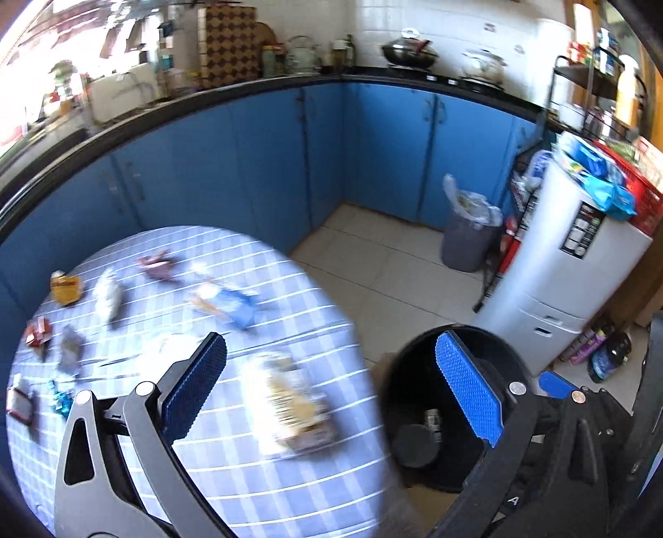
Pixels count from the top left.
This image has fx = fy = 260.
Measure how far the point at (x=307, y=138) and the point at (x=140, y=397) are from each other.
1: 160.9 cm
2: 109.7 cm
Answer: 2
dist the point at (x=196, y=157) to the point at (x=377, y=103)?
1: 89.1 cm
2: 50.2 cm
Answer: 1
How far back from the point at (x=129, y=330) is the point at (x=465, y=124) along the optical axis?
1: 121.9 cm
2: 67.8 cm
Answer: 2
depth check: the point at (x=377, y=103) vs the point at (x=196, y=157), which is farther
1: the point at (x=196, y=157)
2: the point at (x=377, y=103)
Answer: 2
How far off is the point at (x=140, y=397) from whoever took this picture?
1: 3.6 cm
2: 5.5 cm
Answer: 2
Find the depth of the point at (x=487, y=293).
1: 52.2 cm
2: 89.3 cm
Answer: 2
